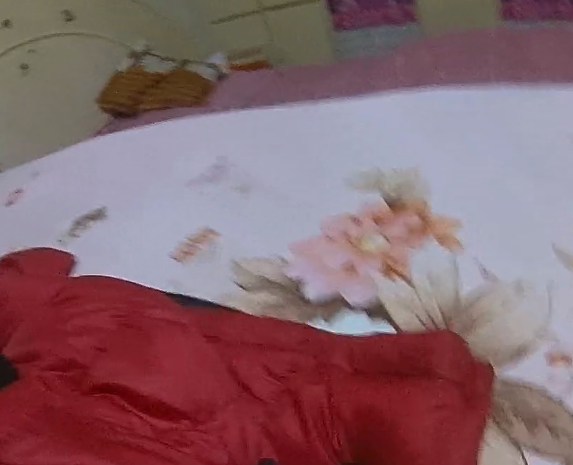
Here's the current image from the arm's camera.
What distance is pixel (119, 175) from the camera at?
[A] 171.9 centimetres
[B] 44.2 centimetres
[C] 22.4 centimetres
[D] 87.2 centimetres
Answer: [B]
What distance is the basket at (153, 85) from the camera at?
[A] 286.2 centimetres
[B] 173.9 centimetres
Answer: [B]
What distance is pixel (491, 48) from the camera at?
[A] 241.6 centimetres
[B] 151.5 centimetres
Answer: [B]
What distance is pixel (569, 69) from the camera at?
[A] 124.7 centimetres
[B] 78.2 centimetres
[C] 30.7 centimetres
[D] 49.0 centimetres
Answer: [A]
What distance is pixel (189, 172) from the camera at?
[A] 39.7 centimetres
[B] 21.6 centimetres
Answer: [A]
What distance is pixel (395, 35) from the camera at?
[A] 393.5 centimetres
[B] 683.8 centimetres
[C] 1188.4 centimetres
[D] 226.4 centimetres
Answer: [D]
